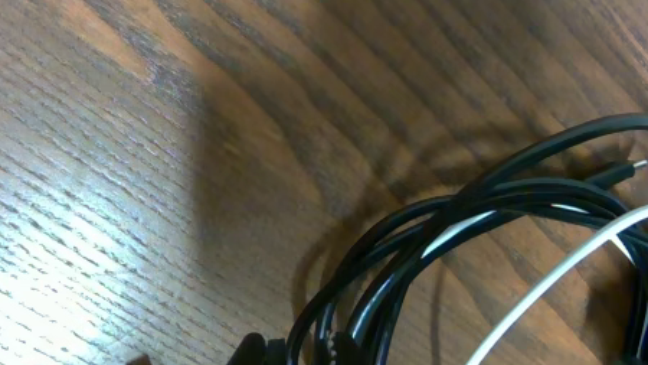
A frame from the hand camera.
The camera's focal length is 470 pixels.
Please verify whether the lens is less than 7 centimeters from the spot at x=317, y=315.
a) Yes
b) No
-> b)
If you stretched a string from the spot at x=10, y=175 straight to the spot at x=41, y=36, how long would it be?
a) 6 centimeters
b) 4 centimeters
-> b)
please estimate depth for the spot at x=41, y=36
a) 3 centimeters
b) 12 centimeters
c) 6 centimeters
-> b)
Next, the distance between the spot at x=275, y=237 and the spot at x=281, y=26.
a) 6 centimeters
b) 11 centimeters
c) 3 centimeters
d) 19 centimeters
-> a)
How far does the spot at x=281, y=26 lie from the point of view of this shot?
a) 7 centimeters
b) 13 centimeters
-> b)
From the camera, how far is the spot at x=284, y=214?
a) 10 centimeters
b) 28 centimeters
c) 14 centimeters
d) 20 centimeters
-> c)
